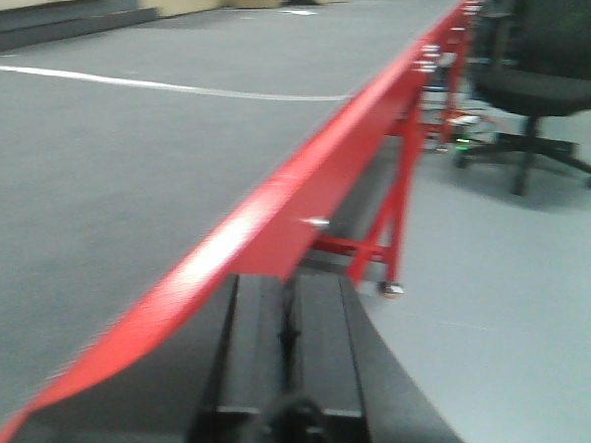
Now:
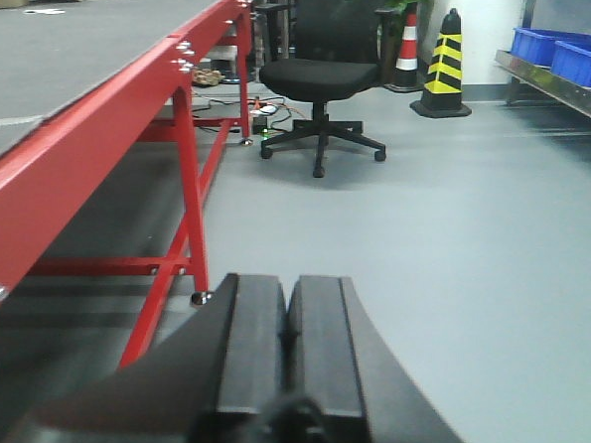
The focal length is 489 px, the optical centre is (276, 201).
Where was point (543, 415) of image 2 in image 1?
[569, 411]
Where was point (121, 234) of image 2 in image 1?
hidden
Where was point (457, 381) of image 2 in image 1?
[487, 377]
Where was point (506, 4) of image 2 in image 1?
hidden
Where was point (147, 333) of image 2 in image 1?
hidden
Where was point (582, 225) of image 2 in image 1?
out of view
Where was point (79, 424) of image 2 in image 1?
on the gripper
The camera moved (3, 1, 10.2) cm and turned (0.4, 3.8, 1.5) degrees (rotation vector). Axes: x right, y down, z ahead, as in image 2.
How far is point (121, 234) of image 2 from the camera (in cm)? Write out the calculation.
Same point in image 1: hidden, so can't triangulate
Depth ~ 187.6 cm
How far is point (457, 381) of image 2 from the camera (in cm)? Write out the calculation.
Same point in image 1: (487, 377)
Lens distortion: small
Without the rotation = (487, 377) rotated by (-0.4, -3.8, -1.5) degrees = (454, 371)
Disparity in y = 371 - 381 = -10 px
Pixels from centre = 371 - 201 = 170 px
Depth = (focal length * move down - pixels from centre * move ahead) / disparity = (489 * 1 - 170 * 10.2) / (-10) = (489 - 1734) / (-10) = -1245 / (-10) = 124.5 cm
